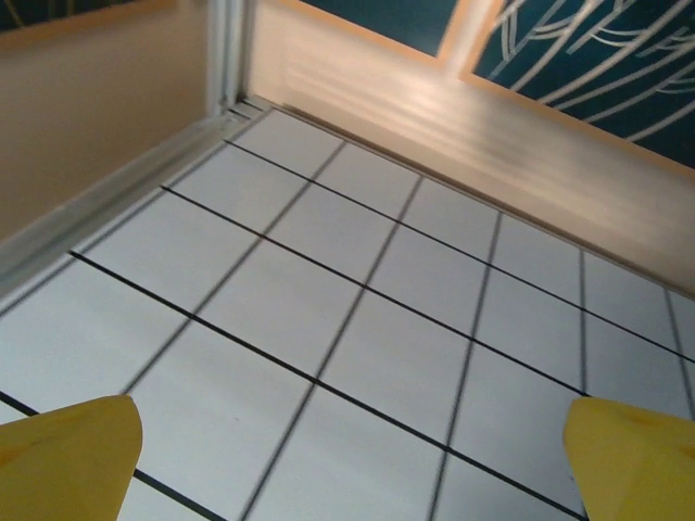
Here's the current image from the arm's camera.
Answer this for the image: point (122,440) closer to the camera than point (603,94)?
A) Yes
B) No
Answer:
A
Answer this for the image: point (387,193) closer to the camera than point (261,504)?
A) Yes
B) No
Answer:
B
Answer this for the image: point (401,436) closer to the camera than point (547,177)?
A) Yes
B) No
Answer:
A
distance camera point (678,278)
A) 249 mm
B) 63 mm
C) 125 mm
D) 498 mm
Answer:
D
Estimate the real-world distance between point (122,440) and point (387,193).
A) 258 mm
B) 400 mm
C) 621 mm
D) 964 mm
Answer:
B
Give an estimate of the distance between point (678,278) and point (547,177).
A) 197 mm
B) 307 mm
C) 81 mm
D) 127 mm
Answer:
A
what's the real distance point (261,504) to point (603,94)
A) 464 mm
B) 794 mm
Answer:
A
